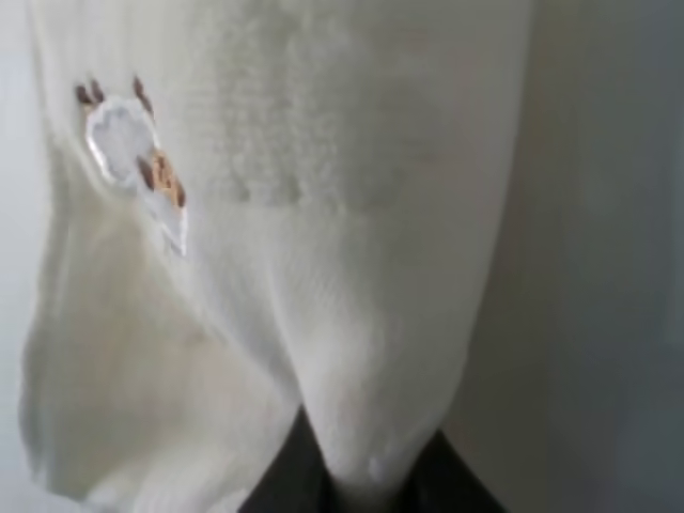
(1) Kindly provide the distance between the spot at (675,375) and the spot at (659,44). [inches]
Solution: 2.0
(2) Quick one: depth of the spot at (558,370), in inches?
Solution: 4.7
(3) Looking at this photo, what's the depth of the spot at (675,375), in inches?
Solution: 4.2
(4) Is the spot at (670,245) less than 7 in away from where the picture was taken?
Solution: yes
